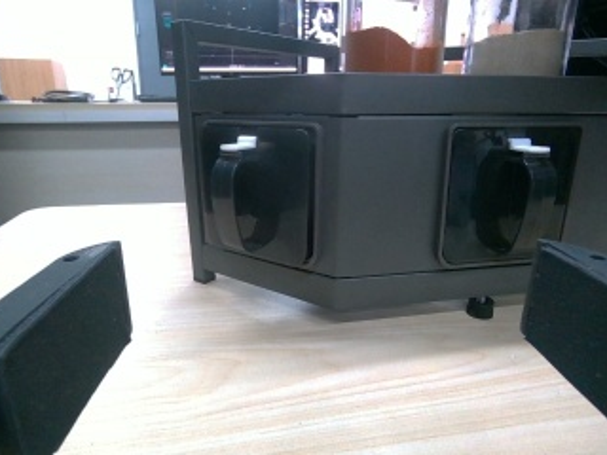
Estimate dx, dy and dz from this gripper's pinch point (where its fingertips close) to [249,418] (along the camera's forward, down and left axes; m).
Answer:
(0.071, 0.079, 0.029)

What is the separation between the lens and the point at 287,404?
0.636ft

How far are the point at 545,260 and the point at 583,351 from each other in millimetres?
20

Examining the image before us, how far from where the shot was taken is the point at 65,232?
0.453 metres

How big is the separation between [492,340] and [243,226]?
0.166m

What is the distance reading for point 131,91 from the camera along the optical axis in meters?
1.732

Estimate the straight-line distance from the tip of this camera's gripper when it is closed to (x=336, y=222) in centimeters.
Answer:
12.6

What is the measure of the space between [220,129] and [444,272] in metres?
0.171

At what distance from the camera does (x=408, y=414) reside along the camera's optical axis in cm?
19.0

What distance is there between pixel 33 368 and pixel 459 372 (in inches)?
8.26

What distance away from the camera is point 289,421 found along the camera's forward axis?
0.601ft

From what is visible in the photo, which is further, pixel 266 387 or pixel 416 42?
pixel 416 42

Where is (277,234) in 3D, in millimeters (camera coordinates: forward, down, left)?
(259, 4, 16)

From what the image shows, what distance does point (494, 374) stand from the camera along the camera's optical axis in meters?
0.221

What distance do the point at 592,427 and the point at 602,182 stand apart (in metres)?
0.171

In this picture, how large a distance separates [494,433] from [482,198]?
0.132 m

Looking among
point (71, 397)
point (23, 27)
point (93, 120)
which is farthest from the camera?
point (23, 27)

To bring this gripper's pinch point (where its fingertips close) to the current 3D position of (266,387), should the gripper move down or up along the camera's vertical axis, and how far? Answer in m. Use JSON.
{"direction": "down", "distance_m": 0.073}

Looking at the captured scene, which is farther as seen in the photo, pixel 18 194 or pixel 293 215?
pixel 18 194

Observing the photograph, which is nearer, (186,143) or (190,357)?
(190,357)

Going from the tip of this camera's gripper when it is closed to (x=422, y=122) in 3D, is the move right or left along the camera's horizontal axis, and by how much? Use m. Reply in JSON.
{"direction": "right", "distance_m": 0.063}

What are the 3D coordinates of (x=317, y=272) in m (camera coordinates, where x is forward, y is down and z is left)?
(0.257, 0.028, -0.008)

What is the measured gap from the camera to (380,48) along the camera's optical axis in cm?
27.9

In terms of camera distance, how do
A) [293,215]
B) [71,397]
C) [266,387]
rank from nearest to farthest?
[71,397] → [266,387] → [293,215]

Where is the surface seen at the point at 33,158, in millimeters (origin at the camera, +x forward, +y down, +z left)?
(1429, -249, 972)

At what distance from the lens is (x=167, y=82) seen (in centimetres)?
182.1

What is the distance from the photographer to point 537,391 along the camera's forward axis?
0.208 metres
